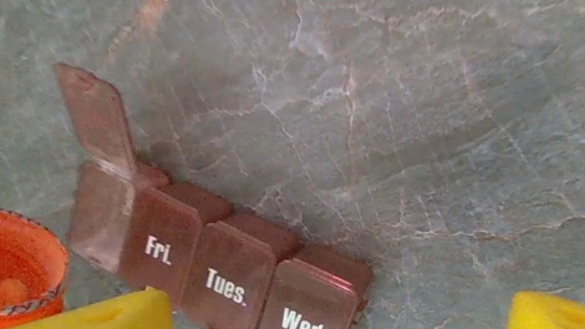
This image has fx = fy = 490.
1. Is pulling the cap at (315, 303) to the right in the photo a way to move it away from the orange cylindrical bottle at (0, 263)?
Yes
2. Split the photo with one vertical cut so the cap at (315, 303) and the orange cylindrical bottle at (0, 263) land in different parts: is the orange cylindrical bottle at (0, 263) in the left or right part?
Left
